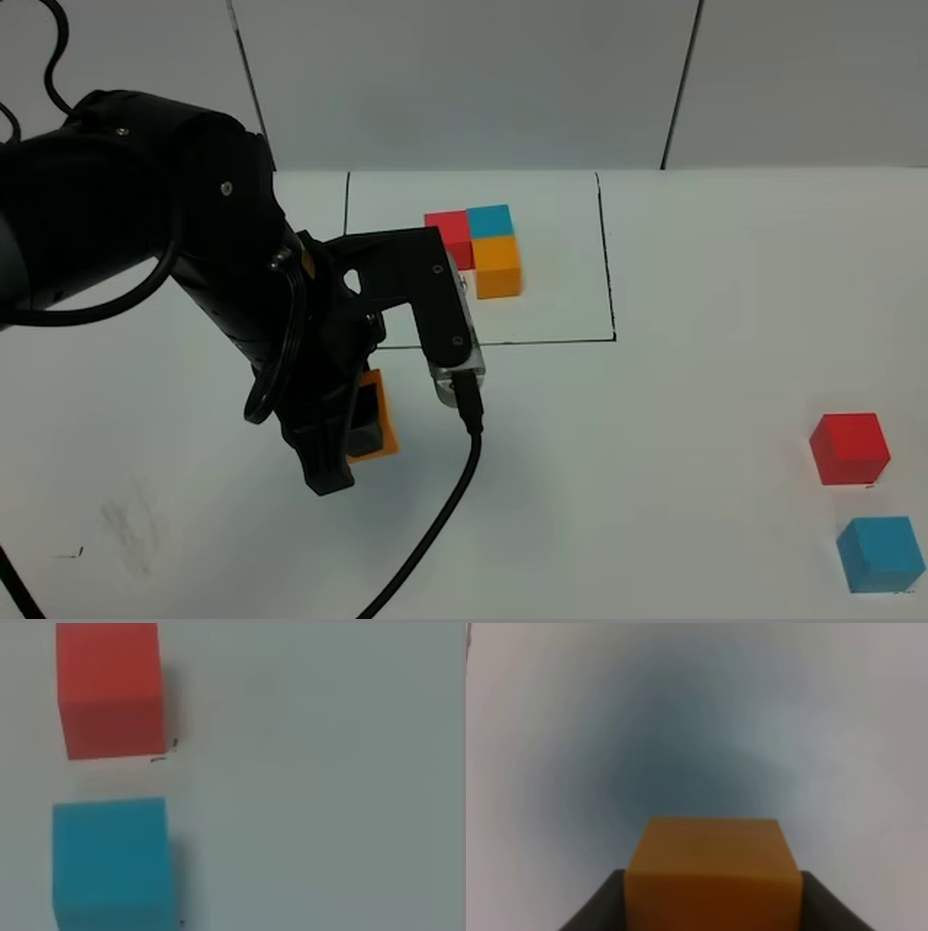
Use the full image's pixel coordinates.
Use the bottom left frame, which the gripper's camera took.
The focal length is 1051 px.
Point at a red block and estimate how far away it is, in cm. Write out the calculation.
Location: (111, 684)
Edge pixels: (56, 691), (163, 684)
Size in the image = √((163 − 56)² + (691 − 684)²) = 107 px
Real size ≈ 4.1 cm
Distance from the camera = focal length × real size / size in the image = 1051 × 4.1 / 107 = 40.3 cm
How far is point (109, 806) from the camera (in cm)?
37.3
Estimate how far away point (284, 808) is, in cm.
41.9
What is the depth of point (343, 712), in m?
0.45
